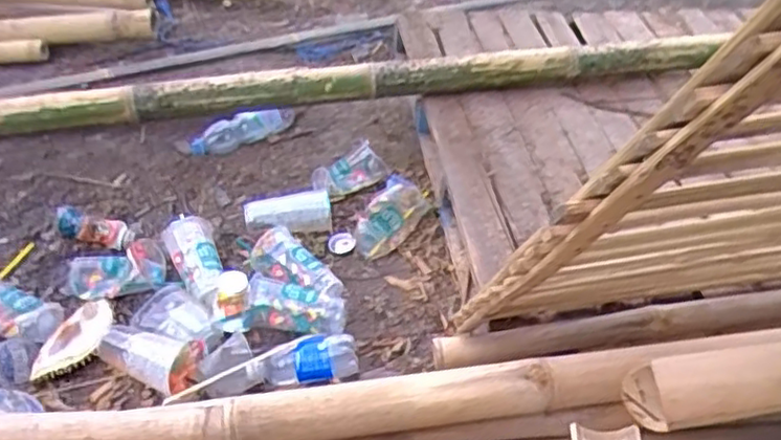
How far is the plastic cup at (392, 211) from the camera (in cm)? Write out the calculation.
Endpoints: (416, 185), (359, 253)
Actual span: about 16.5 cm
Span in pixels = sqrt((416 - 359)^2 + (253 - 185)^2) = 89 px
Focal length: about 700 px
Depth = focal length * actual span / span in pixels = 700 * 16.5 / 89 = 129.8 cm
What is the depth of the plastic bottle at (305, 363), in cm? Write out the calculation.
Endpoints: (263, 367), (356, 354)
Actual span: about 13.8 cm
Span in pixels = sqrt((356 - 263)^2 + (367 - 354)^2) = 94 px
Depth = focal length * actual span / span in pixels = 700 * 13.8 / 94 = 102.8 cm
